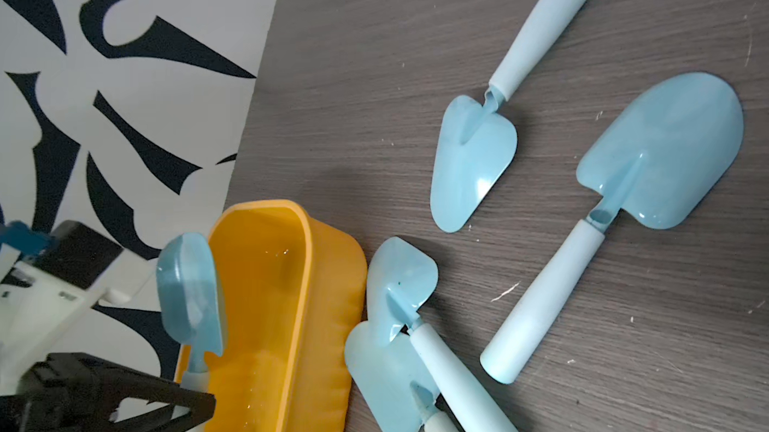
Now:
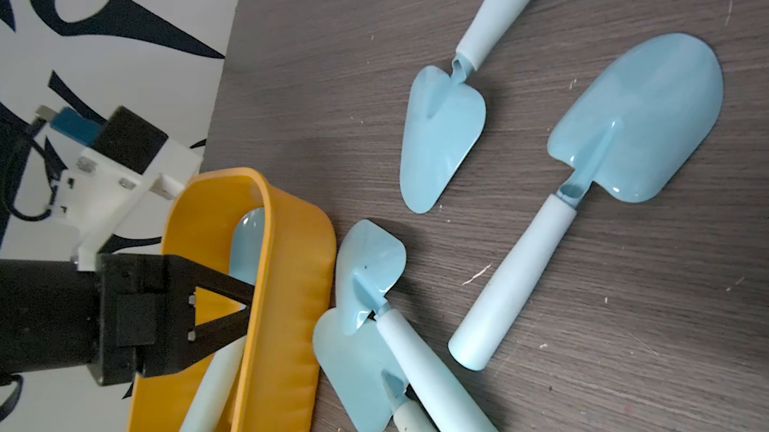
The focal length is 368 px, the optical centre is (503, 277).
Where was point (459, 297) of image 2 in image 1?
[488, 313]
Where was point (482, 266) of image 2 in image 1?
[511, 284]
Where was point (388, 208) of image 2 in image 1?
[418, 226]
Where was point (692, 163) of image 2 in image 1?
[714, 193]
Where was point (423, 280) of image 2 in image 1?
[452, 296]
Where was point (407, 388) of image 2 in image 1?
[437, 399]
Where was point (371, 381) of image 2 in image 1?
[401, 391]
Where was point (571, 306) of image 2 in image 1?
[597, 324]
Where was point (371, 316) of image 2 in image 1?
[404, 330]
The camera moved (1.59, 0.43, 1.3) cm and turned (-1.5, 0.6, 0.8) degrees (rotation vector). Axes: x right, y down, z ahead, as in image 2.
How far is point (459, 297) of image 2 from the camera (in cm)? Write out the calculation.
Same point in image 1: (488, 313)
Lens distortion: small
Without the rotation = (488, 313) rotated by (1.5, -0.6, -0.8) degrees = (485, 304)
Disparity in x = 485 - 459 = 26 px
Pixels from centre = 485 - 503 = -18 px
Depth = (focal length * move right - pixels from centre * move ahead) / disparity = (368 * 1.59 - (-18) * 1.3) / 26 = (585.12 - (-23.4)) / 26 = 608.52 / 26 = 23.4 cm
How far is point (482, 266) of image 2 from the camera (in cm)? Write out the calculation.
Same point in image 1: (511, 284)
Lens distortion: small
Without the rotation = (511, 284) rotated by (1.5, -0.6, -0.8) degrees = (507, 274)
Disparity in x = 507 - 482 = 25 px
Pixels from centre = 507 - 503 = 4 px
Depth = (focal length * move right - pixels from centre * move ahead) / disparity = (368 * 1.59 - 4 * 1.3) / 25 = (585.12 - 5.2) / 25 = 579.92 / 25 = 23.2 cm
